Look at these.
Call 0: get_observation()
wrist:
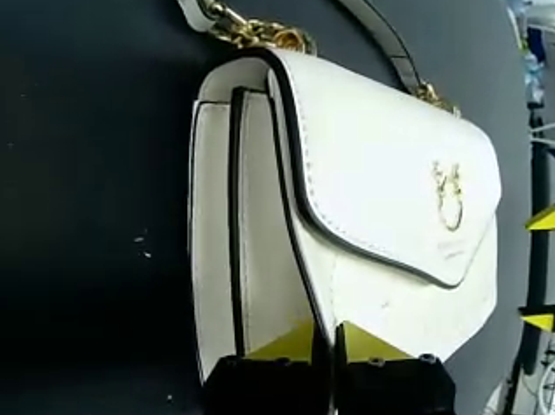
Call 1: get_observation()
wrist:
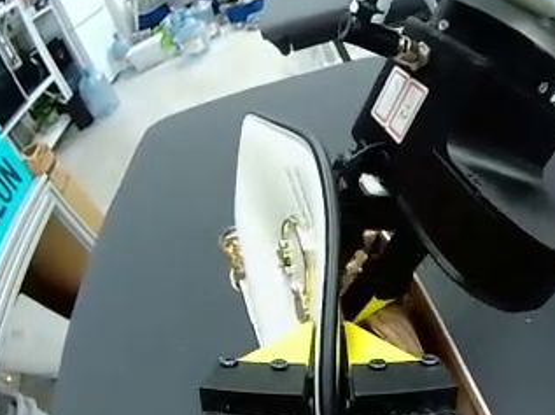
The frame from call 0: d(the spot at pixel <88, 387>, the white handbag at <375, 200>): 116 mm
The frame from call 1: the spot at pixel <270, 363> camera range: 90 mm
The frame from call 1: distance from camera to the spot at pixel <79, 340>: 426 mm
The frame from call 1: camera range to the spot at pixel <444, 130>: 115 mm
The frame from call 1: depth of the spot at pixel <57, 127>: 3331 mm
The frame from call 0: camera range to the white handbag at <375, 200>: 108 mm
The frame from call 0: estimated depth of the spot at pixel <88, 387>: 106 mm
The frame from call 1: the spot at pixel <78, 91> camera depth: 3314 mm
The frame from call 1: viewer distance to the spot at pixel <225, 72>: 3038 mm
